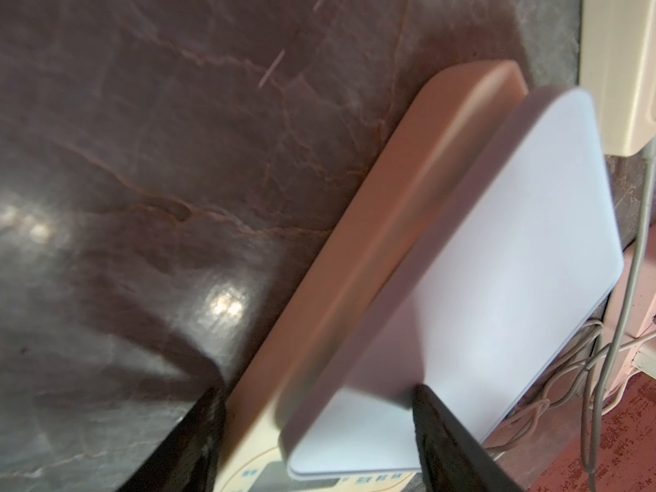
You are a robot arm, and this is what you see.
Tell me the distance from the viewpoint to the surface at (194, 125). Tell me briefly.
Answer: I'd say 2.4 inches.
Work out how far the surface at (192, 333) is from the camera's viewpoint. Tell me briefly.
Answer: The depth is 3.3 inches.
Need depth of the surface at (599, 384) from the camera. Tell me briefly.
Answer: 8.8 inches or so.
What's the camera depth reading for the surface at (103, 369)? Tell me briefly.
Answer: I'd estimate 2.9 inches.
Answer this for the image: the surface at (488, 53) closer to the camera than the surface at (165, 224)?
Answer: nope
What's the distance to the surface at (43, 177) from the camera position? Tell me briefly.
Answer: Around 2.1 inches.
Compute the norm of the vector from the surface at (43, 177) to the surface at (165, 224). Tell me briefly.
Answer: Roughly 0.9 inches in a straight line.
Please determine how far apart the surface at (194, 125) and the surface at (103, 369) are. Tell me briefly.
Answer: About 2.7 inches apart.
